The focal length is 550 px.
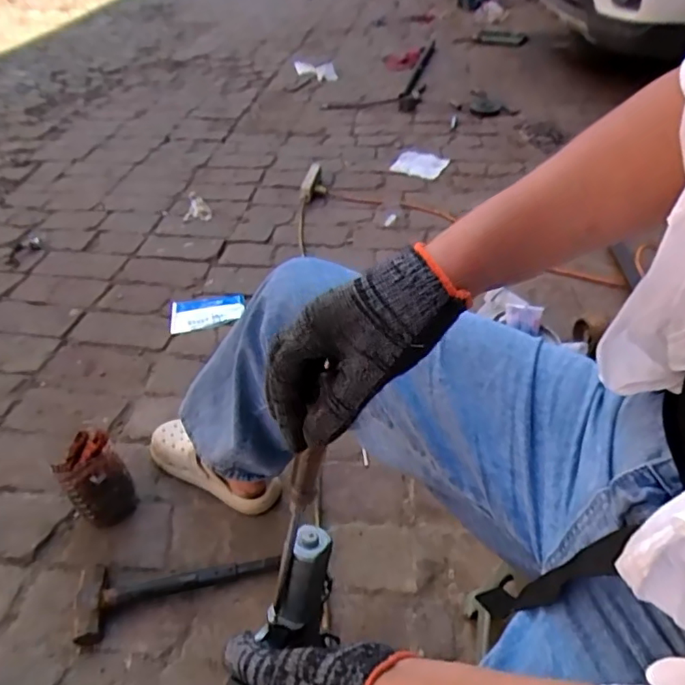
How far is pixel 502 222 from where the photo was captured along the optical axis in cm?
31.2

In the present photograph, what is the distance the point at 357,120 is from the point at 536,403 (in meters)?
2.01

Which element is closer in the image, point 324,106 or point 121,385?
point 121,385

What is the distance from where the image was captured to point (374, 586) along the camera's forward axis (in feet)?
2.70

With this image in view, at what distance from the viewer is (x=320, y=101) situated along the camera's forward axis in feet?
7.99

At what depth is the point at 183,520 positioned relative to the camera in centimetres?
90.9

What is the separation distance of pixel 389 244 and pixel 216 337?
58.6 centimetres

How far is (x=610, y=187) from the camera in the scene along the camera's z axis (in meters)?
0.32

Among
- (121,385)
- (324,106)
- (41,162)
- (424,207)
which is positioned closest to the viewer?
(121,385)

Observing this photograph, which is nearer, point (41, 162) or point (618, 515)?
point (618, 515)

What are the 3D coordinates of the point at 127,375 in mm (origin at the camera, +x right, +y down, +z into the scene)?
(-458, 71, 1168)

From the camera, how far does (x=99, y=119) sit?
8.179 feet

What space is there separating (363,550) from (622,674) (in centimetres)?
55.8

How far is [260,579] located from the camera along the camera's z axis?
824 mm

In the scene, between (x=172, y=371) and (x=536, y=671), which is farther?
(x=172, y=371)

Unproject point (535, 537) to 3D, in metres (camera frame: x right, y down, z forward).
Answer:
(0.156, 0.158, 0.443)

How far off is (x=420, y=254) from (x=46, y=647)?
81.1 cm

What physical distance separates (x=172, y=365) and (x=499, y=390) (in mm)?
862

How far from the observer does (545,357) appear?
0.51m

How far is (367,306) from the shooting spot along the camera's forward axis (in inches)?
12.18

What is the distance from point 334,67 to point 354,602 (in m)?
2.54

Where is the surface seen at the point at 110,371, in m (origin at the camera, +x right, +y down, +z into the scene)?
(-0.499, 0.062, 1.174)

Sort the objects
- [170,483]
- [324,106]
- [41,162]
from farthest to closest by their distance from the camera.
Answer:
1. [324,106]
2. [41,162]
3. [170,483]
